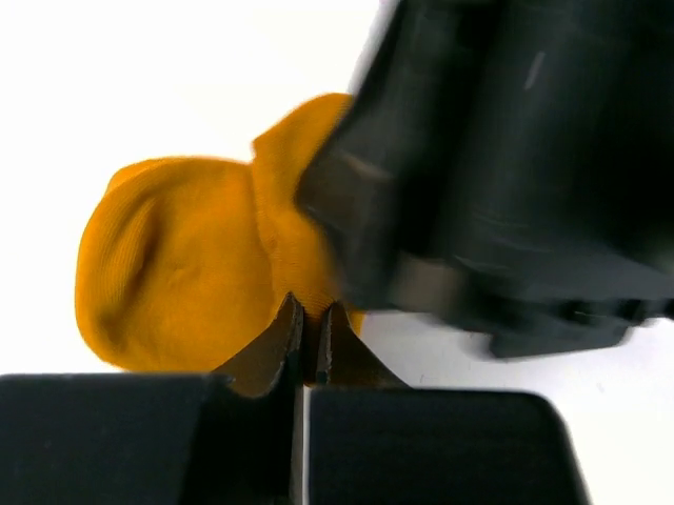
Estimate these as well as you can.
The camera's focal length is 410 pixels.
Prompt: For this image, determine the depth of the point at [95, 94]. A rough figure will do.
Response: 15 cm from the camera.

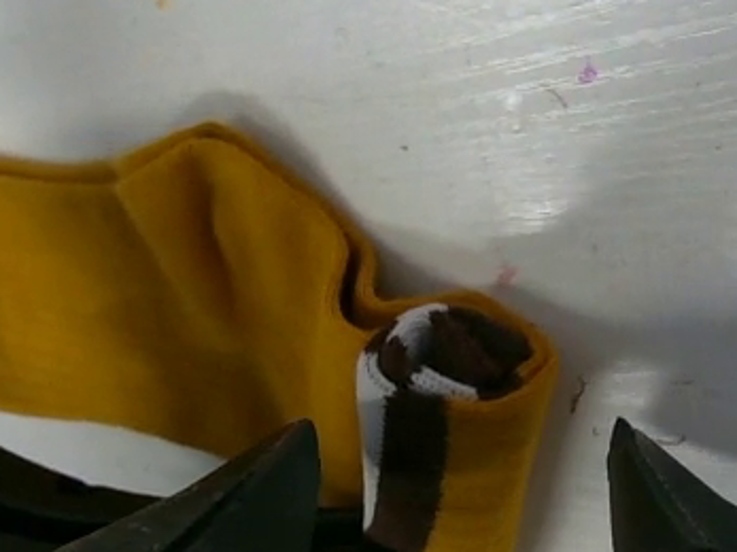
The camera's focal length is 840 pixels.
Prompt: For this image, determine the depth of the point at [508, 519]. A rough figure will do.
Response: 16 cm from the camera.

